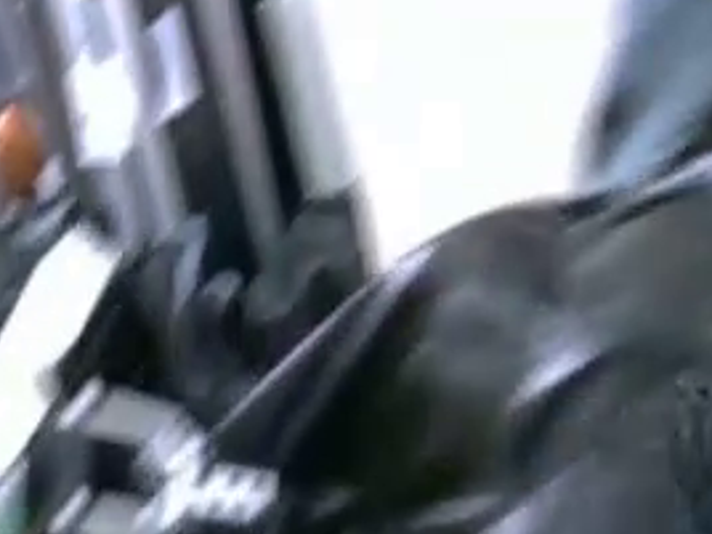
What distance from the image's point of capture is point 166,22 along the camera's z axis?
4.077 feet

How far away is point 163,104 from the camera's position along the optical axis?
49.19 inches

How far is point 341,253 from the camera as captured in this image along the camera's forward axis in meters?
1.140

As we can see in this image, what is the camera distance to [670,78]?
0.351m

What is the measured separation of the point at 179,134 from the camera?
1.262 meters

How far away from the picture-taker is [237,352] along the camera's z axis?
3.441 ft
